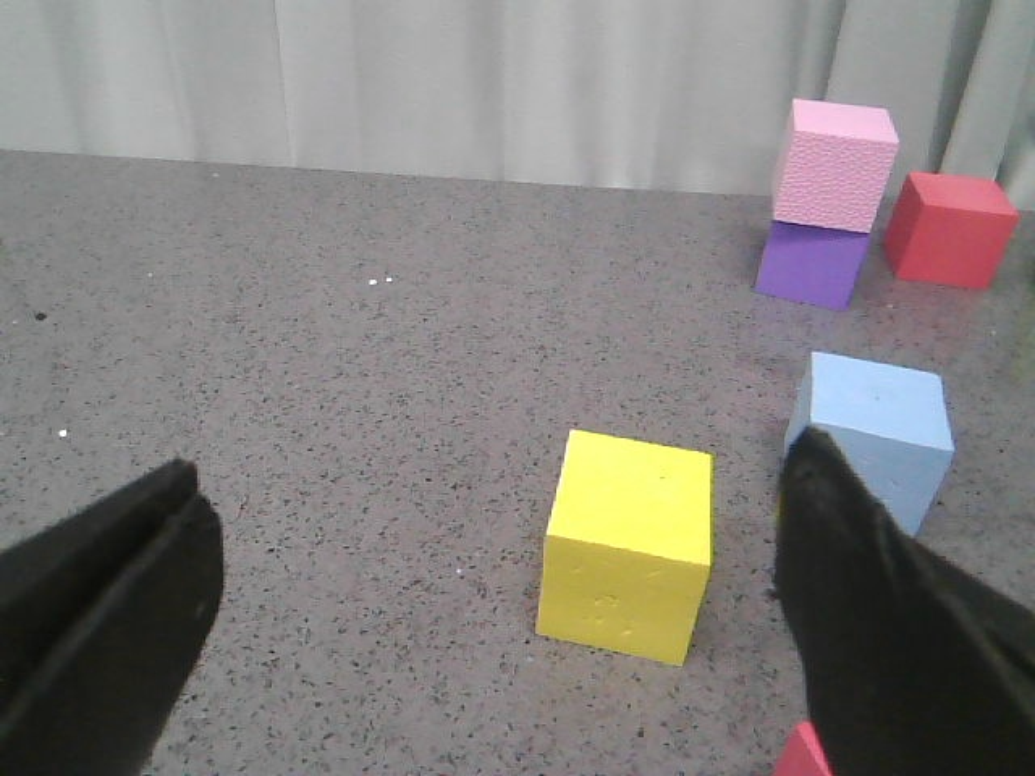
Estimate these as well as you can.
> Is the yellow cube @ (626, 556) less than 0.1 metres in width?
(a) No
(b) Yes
(b)
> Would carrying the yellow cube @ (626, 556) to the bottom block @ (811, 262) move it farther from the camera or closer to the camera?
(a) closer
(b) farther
(b)
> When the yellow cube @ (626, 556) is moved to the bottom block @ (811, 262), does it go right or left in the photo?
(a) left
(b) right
(b)
